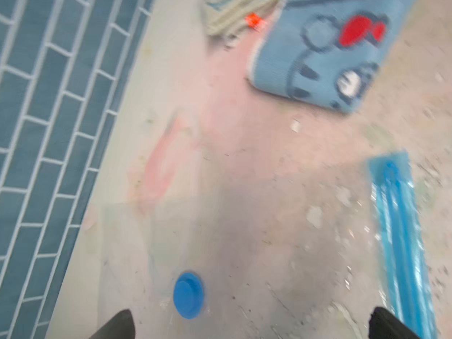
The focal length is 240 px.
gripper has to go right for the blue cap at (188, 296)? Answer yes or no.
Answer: No.
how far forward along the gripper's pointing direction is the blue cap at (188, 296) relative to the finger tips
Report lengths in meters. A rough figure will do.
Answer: 0.15 m.
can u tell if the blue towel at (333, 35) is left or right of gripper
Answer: Right.
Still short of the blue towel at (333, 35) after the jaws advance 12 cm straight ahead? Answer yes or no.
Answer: Yes.
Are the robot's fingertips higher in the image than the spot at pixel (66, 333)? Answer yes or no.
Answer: Yes.
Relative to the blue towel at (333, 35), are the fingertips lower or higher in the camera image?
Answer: Lower.
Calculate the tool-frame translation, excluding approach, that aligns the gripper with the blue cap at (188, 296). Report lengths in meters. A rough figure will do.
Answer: Left 0.08 m, down 0.19 m.
